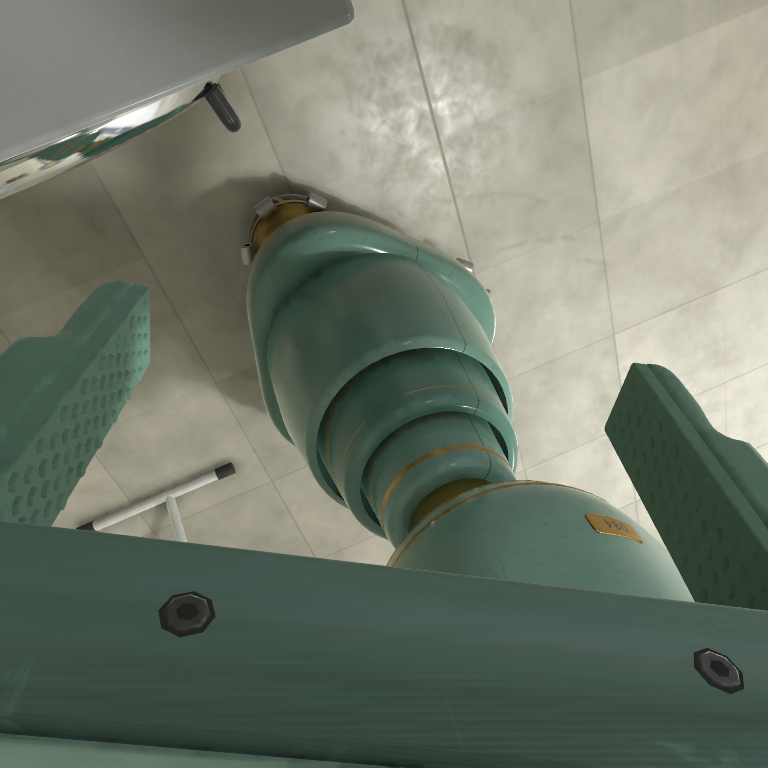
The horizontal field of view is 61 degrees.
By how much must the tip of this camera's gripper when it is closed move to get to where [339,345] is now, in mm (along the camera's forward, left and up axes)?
(735, 63, 47)

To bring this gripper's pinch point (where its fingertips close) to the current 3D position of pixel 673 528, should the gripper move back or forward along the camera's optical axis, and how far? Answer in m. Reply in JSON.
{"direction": "back", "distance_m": 0.026}

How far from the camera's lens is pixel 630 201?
143.9cm

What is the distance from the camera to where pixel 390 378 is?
2.738ft

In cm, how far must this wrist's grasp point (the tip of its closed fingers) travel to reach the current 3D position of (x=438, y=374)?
68.4

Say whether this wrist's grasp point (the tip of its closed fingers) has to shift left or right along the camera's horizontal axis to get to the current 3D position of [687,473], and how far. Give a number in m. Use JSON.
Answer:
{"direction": "right", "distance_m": 0.056}

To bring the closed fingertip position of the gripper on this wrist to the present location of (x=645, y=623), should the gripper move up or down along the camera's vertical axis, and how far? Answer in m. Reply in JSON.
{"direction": "down", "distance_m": 0.030}

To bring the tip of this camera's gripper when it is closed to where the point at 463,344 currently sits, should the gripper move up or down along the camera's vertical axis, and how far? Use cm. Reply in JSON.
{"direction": "up", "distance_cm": 4.8}

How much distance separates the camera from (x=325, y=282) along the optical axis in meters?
1.015

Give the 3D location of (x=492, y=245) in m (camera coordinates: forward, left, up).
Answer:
(1.407, -0.235, 0.300)

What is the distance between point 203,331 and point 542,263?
0.757 meters

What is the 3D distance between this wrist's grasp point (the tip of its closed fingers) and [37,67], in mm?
309

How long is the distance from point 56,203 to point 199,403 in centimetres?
48.3

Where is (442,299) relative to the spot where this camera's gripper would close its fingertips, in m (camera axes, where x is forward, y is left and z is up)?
(0.811, -0.085, 0.120)

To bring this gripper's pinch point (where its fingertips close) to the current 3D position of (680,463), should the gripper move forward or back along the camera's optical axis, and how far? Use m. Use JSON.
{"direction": "back", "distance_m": 0.025}

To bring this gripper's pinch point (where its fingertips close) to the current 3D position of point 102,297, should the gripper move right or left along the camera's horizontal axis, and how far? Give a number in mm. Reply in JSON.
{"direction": "left", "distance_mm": 59}

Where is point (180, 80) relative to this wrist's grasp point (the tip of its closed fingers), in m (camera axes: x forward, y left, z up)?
(0.208, 0.115, 0.164)

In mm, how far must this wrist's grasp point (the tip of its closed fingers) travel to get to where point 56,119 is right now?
305

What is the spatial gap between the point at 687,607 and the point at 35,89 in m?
0.396

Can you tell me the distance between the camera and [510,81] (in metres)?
1.244
